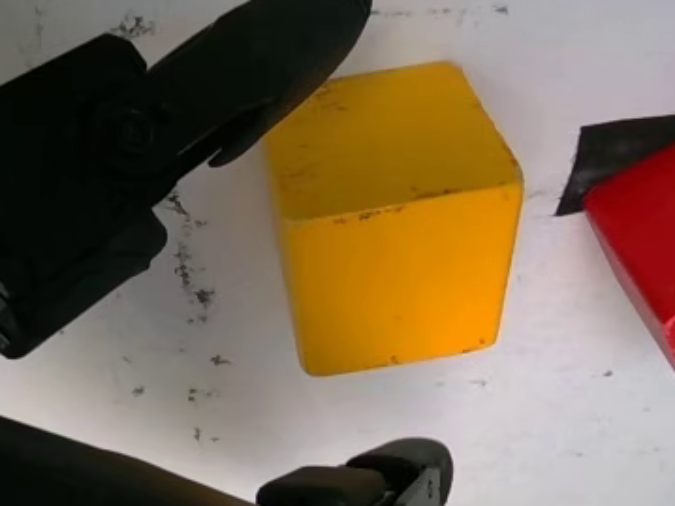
Determine the physical width of the yellow block at x=395, y=172. [inches] Round it. Format: JSON
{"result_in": 2}
From the camera, how far is the yellow block at x=395, y=172? [inches] Round it. Format: JSON
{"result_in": 6}
